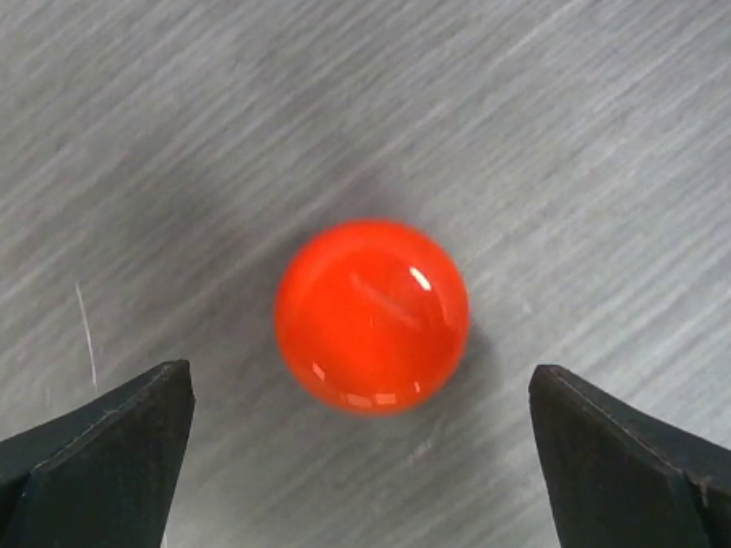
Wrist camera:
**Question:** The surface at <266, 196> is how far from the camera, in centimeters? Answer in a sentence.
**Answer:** Along the camera's viewing axis, the surface at <266, 196> is 17.3 centimetres out.

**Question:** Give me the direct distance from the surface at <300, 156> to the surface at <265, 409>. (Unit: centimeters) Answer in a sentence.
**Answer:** The segment joining the surface at <300, 156> and the surface at <265, 409> has a length of 7.0 centimetres.

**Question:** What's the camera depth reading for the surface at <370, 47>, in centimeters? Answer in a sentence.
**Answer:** The distance between the lens and the surface at <370, 47> is 17.2 centimetres.

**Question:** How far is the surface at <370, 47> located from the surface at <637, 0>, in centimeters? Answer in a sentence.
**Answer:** The distance separating the surface at <370, 47> and the surface at <637, 0> is roughly 7.3 centimetres.

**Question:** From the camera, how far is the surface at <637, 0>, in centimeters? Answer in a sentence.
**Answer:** The surface at <637, 0> lies at roughly 17.4 centimetres from the camera.

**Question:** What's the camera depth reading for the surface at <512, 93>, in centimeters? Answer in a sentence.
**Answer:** In camera coordinates, the surface at <512, 93> has a depth of 17.4 centimetres.

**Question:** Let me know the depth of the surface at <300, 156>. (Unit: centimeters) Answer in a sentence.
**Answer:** The surface at <300, 156> lies at roughly 17.3 centimetres from the camera.

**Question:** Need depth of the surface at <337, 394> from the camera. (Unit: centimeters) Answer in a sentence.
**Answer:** The camera sees the surface at <337, 394> at a depth of 15.8 centimetres.

